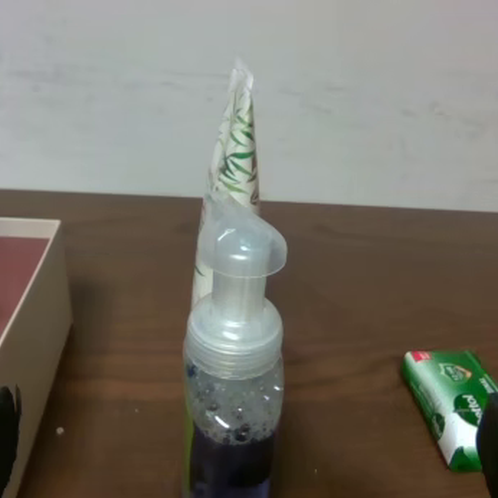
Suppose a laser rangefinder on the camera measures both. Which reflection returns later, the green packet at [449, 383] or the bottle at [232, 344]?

the green packet

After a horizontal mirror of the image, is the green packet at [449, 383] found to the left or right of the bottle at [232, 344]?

left

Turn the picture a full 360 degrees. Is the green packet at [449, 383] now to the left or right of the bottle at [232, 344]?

right

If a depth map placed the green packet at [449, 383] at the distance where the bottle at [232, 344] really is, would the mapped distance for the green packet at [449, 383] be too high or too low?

too low

